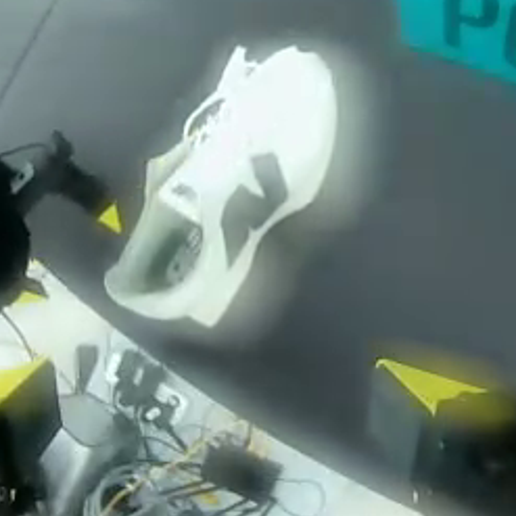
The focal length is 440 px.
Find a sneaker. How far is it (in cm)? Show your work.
Pixel: (249, 159)
Edges: (174, 147), (274, 223)
Size in the image = sqrt((274 - 174)^2 + (223 - 147)^2) = 126 px
Real size ≈ 11.4 cm
Distance from the camera = focal length * real size / size in the image = 440 * 11.4 / 126 = 39.8 cm
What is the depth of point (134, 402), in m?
1.128
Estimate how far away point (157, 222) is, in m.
0.398
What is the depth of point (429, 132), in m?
0.376
